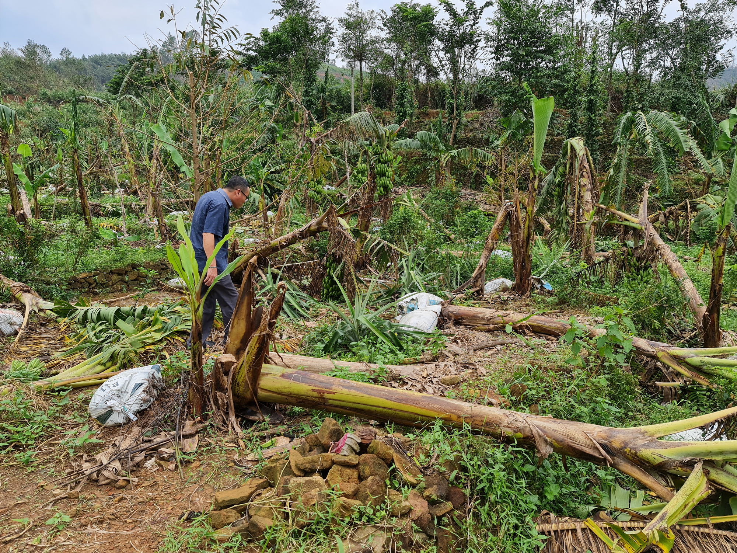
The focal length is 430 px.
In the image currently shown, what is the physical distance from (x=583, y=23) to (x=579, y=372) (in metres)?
33.4

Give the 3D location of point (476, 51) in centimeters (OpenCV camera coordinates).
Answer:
(574, -1198, 2300)

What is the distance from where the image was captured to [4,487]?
2377 millimetres

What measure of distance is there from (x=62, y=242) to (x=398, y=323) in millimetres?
6836

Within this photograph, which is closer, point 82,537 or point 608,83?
point 82,537

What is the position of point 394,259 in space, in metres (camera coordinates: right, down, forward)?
(0.34, -0.23, 5.70)

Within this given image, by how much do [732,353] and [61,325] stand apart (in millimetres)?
6062

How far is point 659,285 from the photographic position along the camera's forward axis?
434 cm

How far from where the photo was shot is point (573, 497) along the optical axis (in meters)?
2.42

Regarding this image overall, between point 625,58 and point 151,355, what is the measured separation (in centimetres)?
2915

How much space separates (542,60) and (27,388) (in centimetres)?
2265

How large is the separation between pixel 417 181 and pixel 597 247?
517 inches

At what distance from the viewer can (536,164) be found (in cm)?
505

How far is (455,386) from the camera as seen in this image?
339 cm

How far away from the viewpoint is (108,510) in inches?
87.6

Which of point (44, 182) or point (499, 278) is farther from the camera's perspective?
point (44, 182)

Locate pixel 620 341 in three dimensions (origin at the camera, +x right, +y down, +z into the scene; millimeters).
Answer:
(1710, 440, 2936)

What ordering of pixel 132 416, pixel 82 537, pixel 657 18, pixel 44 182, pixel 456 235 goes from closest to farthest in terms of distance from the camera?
pixel 82 537
pixel 132 416
pixel 456 235
pixel 44 182
pixel 657 18

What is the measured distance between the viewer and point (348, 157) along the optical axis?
12328 millimetres

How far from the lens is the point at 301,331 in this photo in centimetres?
467

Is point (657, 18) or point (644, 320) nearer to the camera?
point (644, 320)

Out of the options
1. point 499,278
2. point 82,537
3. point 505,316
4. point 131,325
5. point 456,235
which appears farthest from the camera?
point 456,235

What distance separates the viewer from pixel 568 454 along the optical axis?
93.4 inches
